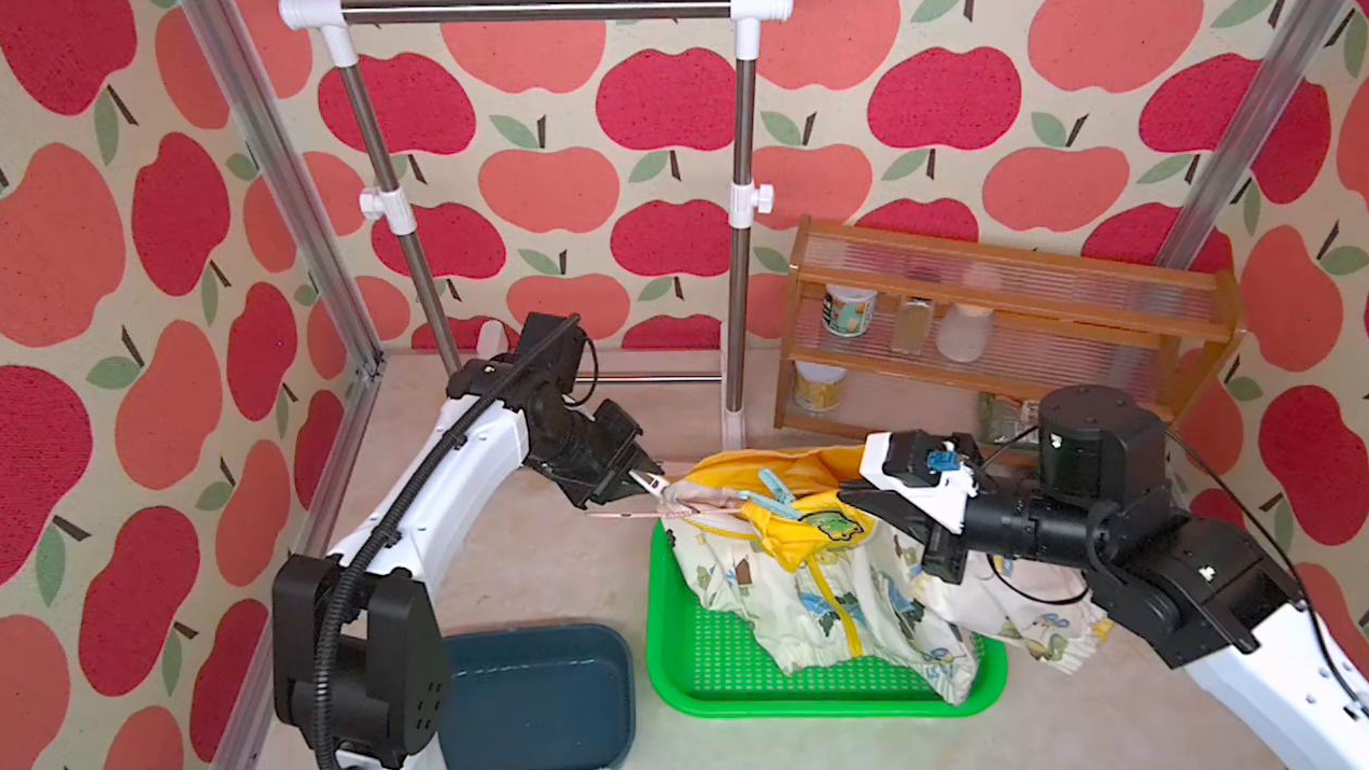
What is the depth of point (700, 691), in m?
0.896
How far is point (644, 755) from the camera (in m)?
0.853
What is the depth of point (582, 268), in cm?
115.5
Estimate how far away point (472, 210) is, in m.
1.082
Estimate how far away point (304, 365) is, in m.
1.092
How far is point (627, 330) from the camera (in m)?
1.242
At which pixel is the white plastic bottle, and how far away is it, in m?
(962, 329), 1.004 m
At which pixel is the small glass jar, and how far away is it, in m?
(913, 311), 0.970 m
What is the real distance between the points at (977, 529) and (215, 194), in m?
0.896
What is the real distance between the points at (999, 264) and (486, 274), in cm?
70.6
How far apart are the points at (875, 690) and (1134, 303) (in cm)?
73.1
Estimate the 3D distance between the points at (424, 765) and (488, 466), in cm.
22.2
